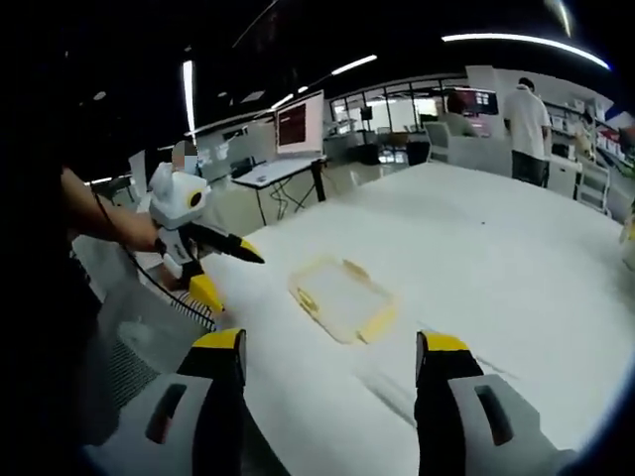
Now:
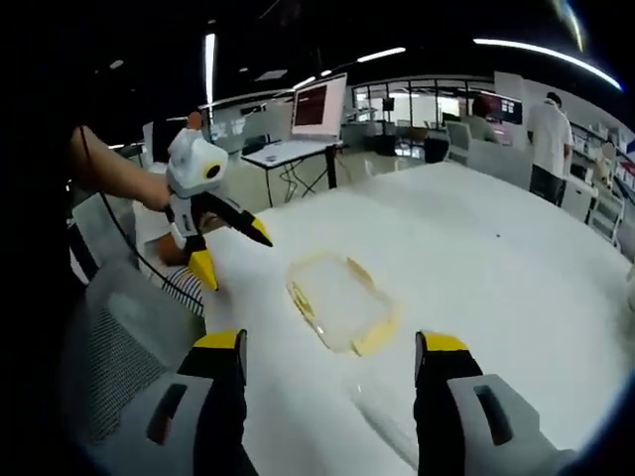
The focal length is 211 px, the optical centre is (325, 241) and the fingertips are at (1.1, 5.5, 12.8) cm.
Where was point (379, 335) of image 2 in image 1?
[381, 323]
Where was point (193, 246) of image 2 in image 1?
[191, 272]
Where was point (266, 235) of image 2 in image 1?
[257, 253]
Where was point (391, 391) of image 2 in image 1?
[398, 370]
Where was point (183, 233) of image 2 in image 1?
[177, 261]
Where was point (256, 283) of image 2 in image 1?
[260, 295]
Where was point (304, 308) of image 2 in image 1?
[309, 308]
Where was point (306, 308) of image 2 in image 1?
[311, 308]
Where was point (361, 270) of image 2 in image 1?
[358, 268]
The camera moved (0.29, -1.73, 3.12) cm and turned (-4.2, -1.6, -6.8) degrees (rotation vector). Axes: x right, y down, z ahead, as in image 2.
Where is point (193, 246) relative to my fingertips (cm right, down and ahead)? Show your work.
In image 1: (191, 272)
Lens distortion: too large to triangulate
Estimated depth: about 21.2 cm
Right of the camera: about -15.3 cm
Down from the camera: about 0.6 cm
From the fingertips = (right, down, depth) - fingertips = (-15.3, 0.6, 21.2) - (1.1, 5.5, 12.8) = (-16.4, -4.9, 8.4) cm
Between the fingers? no
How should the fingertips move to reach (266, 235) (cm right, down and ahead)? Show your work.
In image 1: (257, 253)
Lens distortion: small
Without the rotation = (257, 253) rotated by (4.2, 1.6, 6.8) degrees = (263, 230)
Disparity in y = 230 - 235 = -5 px, too small to triangulate
Estimated depth: about 31.0 cm
Right of the camera: about -8.9 cm
Down from the camera: about -0.9 cm
From the fingertips = (right, down, depth) - fingertips = (-8.9, -0.9, 31.0) - (1.1, 5.5, 12.8) = (-10.0, -6.4, 18.2) cm
Between the fingers? no
